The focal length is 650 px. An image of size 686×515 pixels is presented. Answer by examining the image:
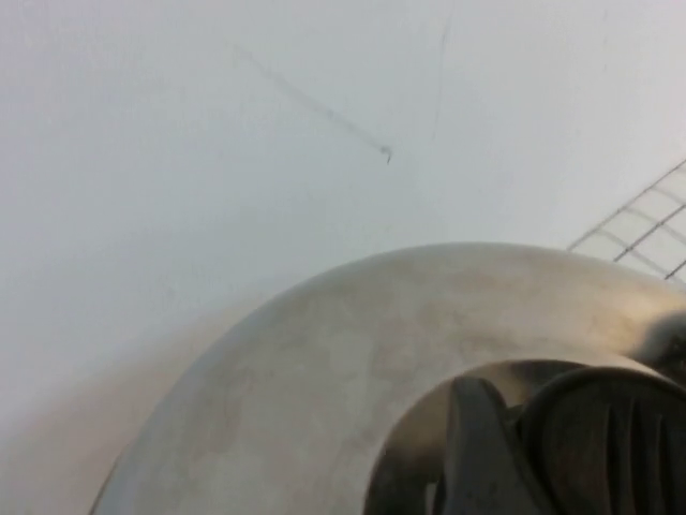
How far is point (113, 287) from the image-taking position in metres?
0.29

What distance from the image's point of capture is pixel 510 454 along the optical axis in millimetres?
85

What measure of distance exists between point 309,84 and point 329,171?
4.9 centimetres

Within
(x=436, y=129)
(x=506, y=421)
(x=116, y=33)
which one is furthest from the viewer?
(x=436, y=129)

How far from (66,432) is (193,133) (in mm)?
157

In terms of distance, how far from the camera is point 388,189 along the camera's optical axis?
0.37 m

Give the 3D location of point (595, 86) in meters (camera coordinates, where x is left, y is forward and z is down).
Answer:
(-0.166, 0.424, -0.117)

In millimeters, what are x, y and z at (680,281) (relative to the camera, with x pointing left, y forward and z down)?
(-318, 610, 15)

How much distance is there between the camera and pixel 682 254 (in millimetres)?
633

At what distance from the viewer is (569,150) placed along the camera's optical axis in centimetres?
45.1

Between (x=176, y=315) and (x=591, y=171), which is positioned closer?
(x=176, y=315)

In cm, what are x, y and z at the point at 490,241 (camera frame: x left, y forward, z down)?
(-10.5, 45.0, -1.7)

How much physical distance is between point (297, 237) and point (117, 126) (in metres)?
0.12

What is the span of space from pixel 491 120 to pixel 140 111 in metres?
0.21

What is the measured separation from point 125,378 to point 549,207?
32.0 centimetres

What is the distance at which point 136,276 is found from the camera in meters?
0.30

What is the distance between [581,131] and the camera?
0.45m

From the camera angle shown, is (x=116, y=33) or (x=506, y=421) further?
(x=116, y=33)

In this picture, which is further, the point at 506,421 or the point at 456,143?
the point at 456,143

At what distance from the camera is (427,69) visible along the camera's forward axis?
13.11 inches

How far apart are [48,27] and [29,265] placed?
94mm

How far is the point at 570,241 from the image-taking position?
0.53 m

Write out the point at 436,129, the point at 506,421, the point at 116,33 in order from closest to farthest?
the point at 506,421 < the point at 116,33 < the point at 436,129
